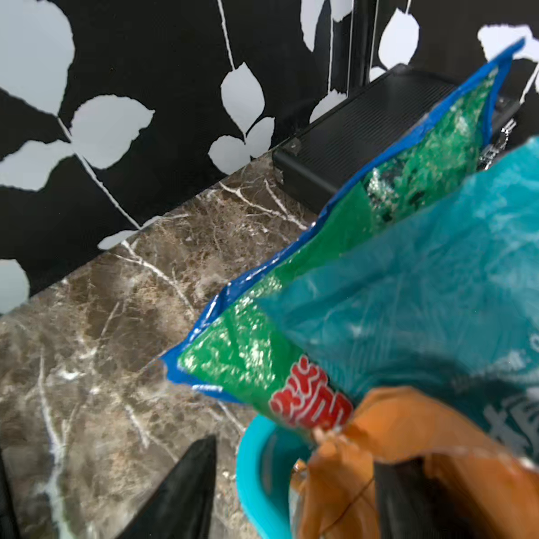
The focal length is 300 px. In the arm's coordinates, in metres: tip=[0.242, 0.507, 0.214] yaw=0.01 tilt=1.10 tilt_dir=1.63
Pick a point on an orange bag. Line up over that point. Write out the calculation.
Orange bag: at (402, 434)
Where the gripper would land: (317, 491)
Offset right in the picture ≈ 0.028 m
Offset up in the picture ≈ -0.002 m
Picture right, in the arm's axes = (cos(yaw), sin(yaw)) = (cos(0.01), sin(0.01)) = (1.000, 0.010)
Picture up, in the arm's axes = (-sin(yaw), cos(yaw)) = (-0.010, 1.000)
Move = offset right * picture right + offset up * picture up = 0.028 * (1.000, 0.010) + (-0.002) * (-0.010, 1.000) = (0.028, -0.002) m
Target = tip + move = (0.242, 0.507) + (0.028, -0.002) = (0.270, 0.505) m
Distance to move = sqrt(0.028^2 + (-0.002)^2) = 0.028 m
Lined up already (within 0.02 m)? 0.028 >= 0.02, so no
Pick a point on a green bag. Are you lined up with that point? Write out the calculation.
Green bag: at (402, 187)
Where the gripper would land: (317, 491)
Offset right in the picture ≈ 0.045 m
Offset up in the picture ≈ 0.081 m
Picture right, in the arm's axes = (cos(yaw), sin(yaw)) = (cos(0.01), sin(0.01)) = (1.000, 0.010)
Picture up, in the arm's axes = (-sin(yaw), cos(yaw)) = (-0.010, 1.000)
Move = offset right * picture right + offset up * picture up = 0.045 * (1.000, 0.010) + 0.081 * (-0.010, 1.000) = (0.044, 0.081) m
Target = tip + move = (0.242, 0.507) + (0.044, 0.081) = (0.286, 0.588) m
Distance to move = sqrt(0.044^2 + 0.081^2) = 0.092 m
Lined up (within 0.02 m)? 0.092 >= 0.02, so no
